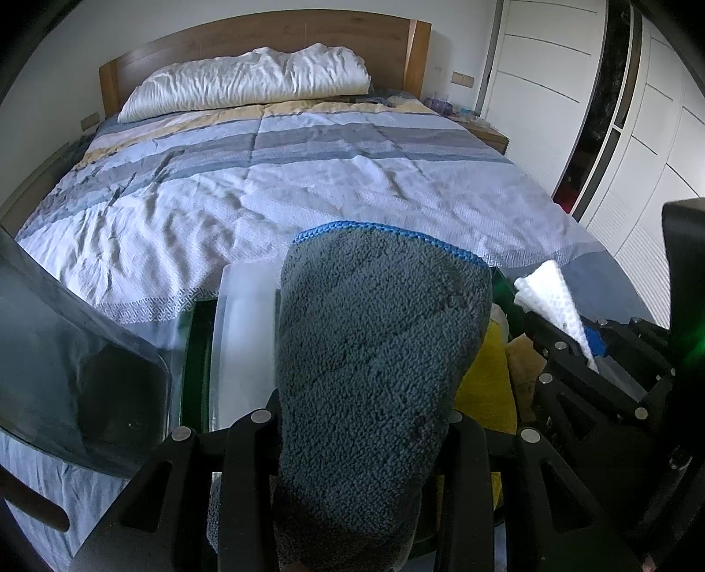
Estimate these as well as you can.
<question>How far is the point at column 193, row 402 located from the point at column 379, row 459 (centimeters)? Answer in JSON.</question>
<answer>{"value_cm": 17.8}</answer>
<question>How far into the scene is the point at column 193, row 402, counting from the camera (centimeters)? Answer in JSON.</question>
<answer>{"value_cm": 17.5}</answer>
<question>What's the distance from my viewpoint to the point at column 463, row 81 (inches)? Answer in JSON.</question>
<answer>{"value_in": 47.6}</answer>
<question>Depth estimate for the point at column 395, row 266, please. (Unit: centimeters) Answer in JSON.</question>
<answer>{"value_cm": 9.1}</answer>
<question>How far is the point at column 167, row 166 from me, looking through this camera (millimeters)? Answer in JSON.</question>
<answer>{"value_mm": 469}</answer>
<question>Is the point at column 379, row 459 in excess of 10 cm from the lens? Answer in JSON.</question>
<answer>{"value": false}</answer>
